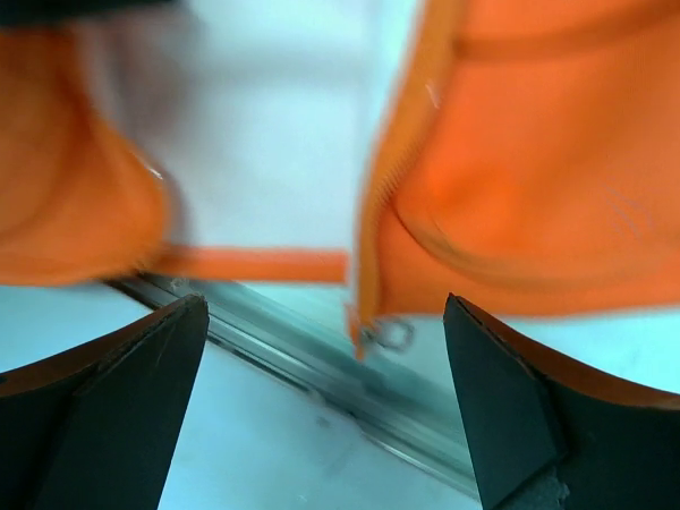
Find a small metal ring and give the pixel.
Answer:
[389, 336]

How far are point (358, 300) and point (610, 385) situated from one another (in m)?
0.173

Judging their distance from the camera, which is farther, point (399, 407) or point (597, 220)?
point (399, 407)

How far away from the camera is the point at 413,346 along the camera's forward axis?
0.245 metres

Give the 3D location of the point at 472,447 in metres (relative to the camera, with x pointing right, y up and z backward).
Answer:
(0.036, -0.052, -0.119)

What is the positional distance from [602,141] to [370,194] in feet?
0.366

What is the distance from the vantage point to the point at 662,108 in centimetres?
19.7

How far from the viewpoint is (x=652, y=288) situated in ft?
0.689

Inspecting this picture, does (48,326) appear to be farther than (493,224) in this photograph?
Yes

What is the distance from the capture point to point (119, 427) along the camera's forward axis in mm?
92

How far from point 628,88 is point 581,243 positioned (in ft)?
0.238

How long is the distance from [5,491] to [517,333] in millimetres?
103

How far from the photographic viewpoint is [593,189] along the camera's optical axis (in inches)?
8.20

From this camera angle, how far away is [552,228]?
0.704 feet

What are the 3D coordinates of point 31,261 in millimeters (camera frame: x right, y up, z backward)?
(-173, -3, -247)

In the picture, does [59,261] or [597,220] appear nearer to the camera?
[597,220]

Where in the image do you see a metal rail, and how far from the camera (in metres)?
(311, 370), 0.261 metres

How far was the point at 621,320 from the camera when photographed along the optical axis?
0.218m

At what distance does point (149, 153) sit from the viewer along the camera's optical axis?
0.872 ft
